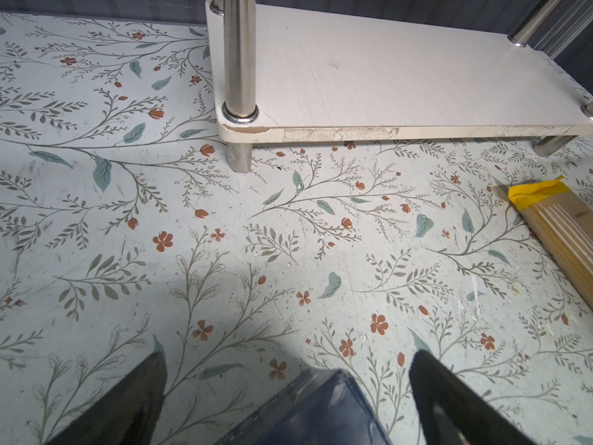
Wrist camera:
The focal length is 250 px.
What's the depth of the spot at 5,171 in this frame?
21.0cm
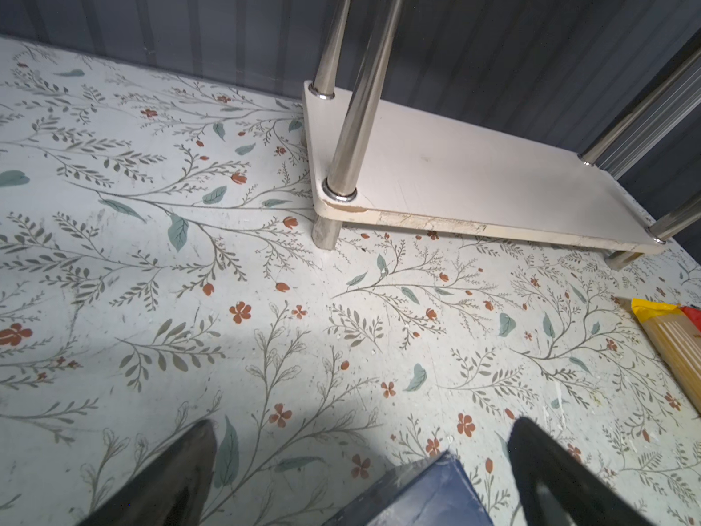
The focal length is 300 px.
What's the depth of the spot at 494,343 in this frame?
29.3cm
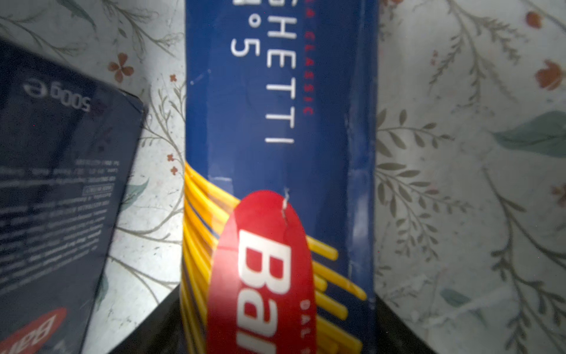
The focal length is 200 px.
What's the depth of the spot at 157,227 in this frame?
10.6cm
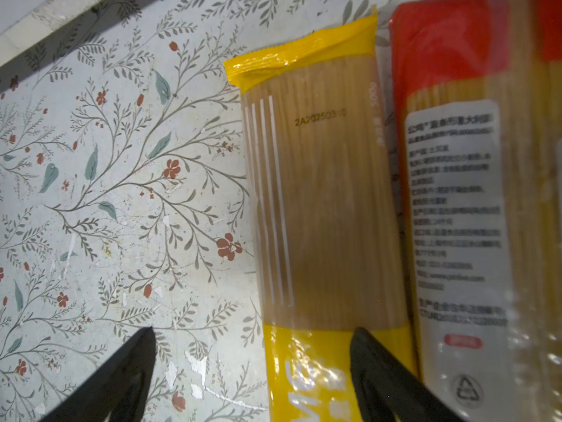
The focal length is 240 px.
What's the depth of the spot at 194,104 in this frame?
17.7cm
